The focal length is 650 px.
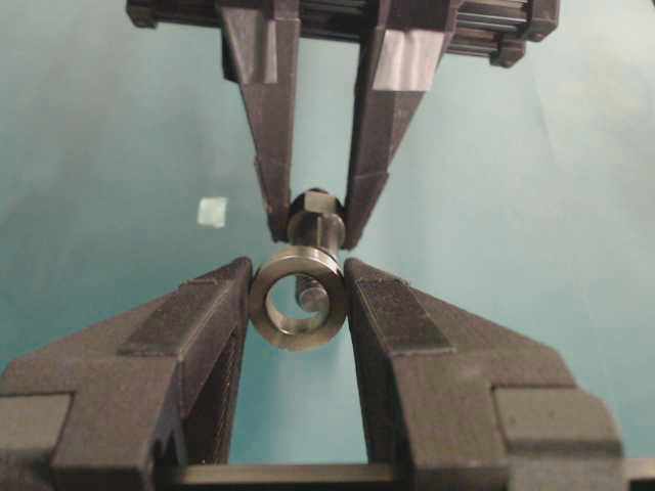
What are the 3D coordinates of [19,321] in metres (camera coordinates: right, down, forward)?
(-0.104, 0.028, 0.229)

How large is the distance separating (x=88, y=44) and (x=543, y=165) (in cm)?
22.4

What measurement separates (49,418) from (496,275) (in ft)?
0.756

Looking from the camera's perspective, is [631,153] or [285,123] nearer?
[285,123]

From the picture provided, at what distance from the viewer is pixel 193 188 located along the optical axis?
26.8 cm

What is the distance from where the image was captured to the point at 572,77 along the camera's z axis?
365 mm

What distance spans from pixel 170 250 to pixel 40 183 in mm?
60

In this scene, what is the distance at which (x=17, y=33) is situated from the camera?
300 mm

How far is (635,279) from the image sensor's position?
292 mm

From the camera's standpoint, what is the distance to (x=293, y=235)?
6.96 inches

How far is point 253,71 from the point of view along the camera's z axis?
16.8cm

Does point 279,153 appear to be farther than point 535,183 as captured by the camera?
No

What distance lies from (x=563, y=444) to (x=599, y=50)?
374 mm

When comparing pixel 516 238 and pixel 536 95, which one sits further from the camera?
pixel 536 95

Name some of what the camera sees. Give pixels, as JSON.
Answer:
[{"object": "washer", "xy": [297, 304]}]

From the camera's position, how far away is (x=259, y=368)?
0.240m

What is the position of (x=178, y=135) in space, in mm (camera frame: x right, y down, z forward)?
(-59, -46, 282)

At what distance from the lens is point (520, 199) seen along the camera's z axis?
30.2cm
